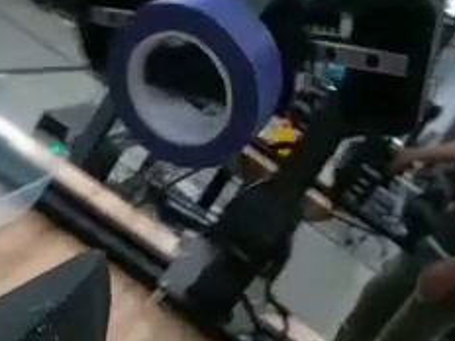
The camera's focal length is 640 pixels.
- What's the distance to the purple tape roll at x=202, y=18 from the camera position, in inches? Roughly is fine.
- Looks like 8 in.
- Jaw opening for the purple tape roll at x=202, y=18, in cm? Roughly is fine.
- 6 cm or so.
